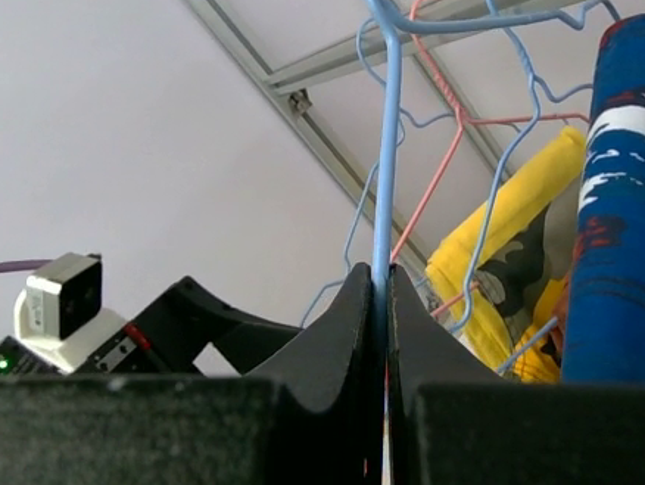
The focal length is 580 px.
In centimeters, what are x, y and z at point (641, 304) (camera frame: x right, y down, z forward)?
(10.8, 2.1, 18.6)

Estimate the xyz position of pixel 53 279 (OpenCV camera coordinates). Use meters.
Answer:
(-0.158, 0.021, 0.361)

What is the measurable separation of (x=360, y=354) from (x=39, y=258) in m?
0.763

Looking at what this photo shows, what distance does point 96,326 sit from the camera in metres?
0.385

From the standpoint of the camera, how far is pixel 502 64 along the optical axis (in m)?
0.879

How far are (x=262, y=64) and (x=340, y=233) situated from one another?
29.9cm

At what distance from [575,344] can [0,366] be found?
36.0 cm

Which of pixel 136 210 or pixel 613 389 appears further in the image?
pixel 136 210

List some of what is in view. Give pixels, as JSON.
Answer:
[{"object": "blue hanger", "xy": [389, 143]}]

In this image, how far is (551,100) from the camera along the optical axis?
807mm

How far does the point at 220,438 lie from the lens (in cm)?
3.4

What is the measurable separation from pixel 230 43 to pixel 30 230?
34.4cm

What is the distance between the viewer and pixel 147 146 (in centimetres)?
80.1

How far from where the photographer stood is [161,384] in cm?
3.7

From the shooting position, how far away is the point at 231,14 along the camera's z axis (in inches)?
29.41

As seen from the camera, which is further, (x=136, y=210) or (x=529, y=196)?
(x=136, y=210)

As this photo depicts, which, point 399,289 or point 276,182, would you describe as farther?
point 276,182

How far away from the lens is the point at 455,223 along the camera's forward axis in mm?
1048
